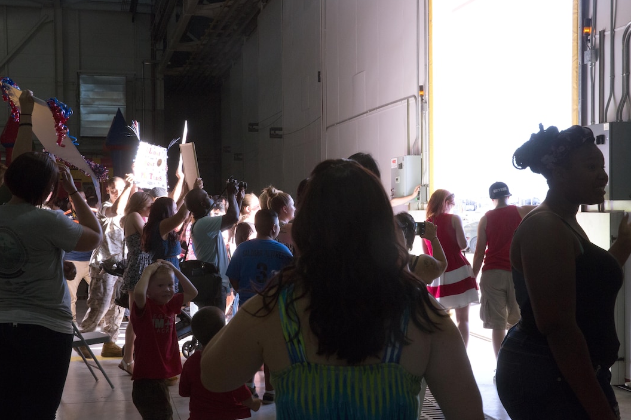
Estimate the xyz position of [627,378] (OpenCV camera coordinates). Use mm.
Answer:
(2478, 1337, 4968)

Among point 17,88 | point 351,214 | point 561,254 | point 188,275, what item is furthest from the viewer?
point 188,275

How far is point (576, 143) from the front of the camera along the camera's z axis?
1.91m

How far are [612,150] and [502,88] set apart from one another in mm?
1919

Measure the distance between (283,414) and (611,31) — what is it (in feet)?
15.7

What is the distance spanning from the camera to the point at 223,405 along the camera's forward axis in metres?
2.78

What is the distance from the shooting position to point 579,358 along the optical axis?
1.70 meters

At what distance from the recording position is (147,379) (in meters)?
3.43

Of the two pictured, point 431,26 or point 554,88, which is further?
point 431,26

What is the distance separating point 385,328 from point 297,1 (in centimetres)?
1189

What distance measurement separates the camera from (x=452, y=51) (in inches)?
300

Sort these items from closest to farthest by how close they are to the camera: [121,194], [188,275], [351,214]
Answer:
[351,214] → [188,275] → [121,194]

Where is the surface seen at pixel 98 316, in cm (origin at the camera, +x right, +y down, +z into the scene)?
(-232, 114, 670)

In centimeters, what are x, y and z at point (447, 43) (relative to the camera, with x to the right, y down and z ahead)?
(160, -201, 757)

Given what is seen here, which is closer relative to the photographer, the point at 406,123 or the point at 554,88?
the point at 554,88

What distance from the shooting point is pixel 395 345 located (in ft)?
4.22

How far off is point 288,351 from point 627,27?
464cm

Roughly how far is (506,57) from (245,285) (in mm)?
3870

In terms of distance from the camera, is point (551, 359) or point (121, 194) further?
point (121, 194)

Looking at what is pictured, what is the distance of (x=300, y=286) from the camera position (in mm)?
1311

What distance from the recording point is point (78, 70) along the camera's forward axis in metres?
19.7

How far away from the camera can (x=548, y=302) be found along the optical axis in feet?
5.66

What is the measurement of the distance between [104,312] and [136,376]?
3577 millimetres
